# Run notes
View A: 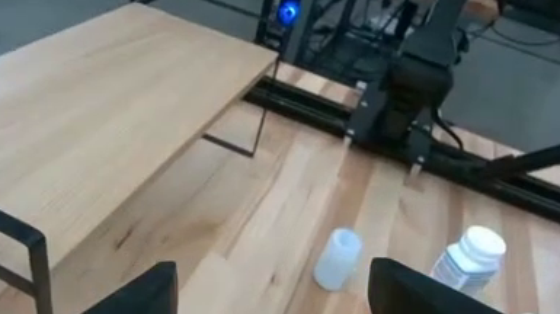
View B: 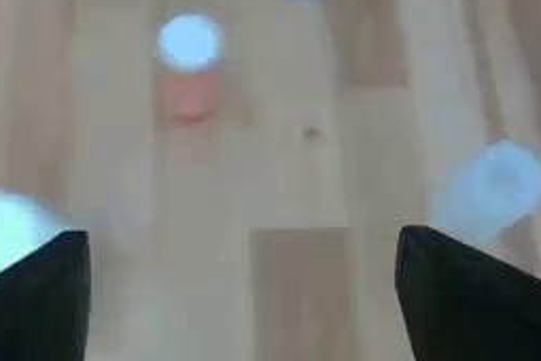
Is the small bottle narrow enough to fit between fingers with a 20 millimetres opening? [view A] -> nope
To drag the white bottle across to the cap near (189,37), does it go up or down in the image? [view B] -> up
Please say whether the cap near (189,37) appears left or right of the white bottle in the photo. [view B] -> left
